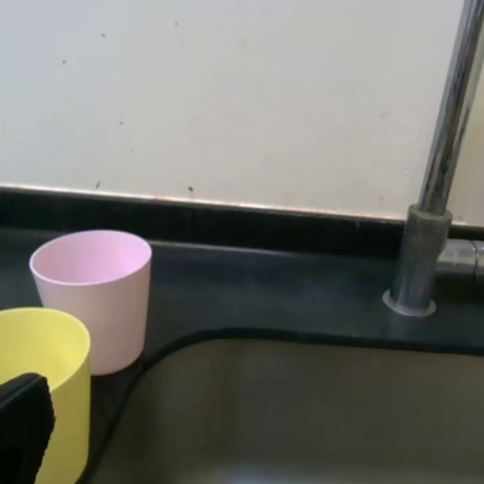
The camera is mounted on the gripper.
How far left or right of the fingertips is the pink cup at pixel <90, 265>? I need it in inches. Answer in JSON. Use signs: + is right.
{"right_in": -5.4}
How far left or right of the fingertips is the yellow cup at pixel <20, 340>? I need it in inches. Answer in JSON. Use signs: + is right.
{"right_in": -5.7}
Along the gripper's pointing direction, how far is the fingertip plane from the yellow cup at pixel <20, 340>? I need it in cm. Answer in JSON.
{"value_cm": 13.1}
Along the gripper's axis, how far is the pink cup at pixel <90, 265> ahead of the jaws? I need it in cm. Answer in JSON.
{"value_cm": 21.2}
